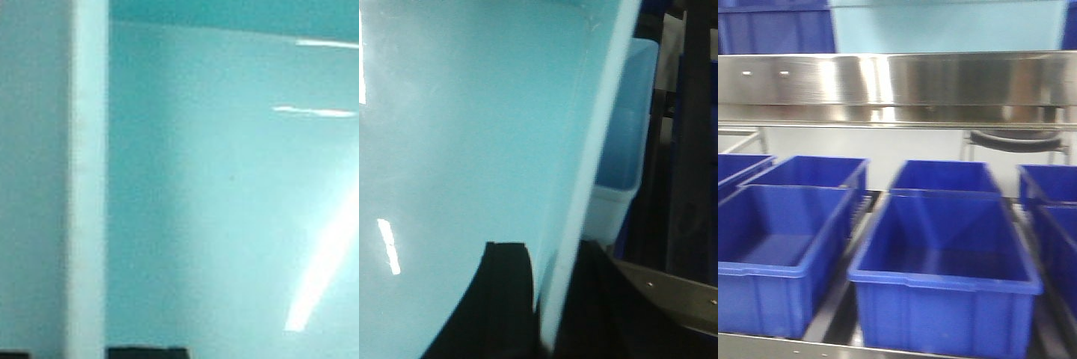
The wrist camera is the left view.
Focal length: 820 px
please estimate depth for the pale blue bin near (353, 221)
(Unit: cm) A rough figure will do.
Looks like 23 centimetres.
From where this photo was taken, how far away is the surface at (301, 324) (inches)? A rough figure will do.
Close to 9 inches.
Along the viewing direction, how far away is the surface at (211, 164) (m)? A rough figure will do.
0.23 metres from the camera.
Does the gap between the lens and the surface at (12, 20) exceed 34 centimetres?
No
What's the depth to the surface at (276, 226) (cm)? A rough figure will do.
23 centimetres, roughly.
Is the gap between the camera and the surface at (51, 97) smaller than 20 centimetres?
Yes
